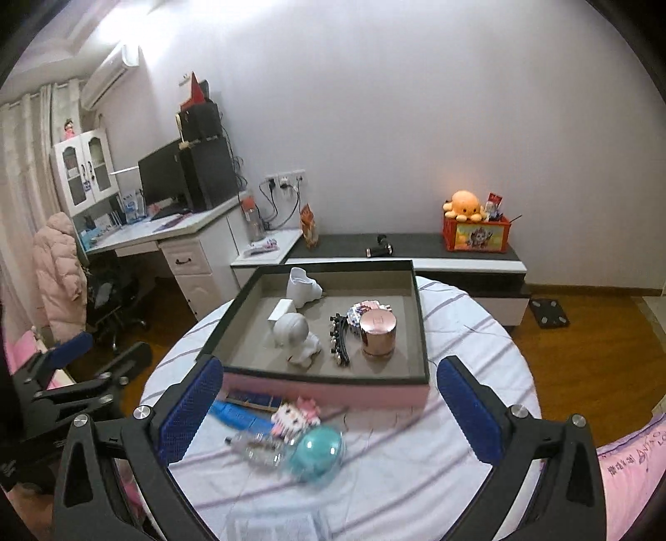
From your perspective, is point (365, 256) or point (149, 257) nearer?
point (365, 256)

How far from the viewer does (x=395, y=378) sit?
23.3 centimetres

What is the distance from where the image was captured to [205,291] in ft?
4.097

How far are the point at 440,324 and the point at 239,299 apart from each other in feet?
1.047

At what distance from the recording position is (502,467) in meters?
0.042

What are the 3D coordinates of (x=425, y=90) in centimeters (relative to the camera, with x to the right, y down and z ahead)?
(47.3, -94.2, 91.4)

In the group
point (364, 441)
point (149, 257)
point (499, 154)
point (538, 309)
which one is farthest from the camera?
point (149, 257)

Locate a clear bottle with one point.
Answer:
[257, 450]

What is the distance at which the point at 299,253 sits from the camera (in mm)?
1336

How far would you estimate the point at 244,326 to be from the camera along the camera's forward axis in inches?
16.01

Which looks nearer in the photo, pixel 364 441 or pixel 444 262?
pixel 364 441

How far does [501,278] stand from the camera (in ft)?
3.265

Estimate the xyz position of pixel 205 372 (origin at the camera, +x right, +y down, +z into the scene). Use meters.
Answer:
(-0.050, 0.035, 0.091)

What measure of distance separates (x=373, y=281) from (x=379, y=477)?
313 millimetres

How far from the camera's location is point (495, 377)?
0.258m

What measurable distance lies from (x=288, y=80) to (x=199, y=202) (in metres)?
0.807

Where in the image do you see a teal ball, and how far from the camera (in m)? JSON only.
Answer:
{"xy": [319, 452], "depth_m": 0.212}

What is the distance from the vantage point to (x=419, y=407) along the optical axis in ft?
0.830

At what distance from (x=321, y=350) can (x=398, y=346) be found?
10.8 centimetres
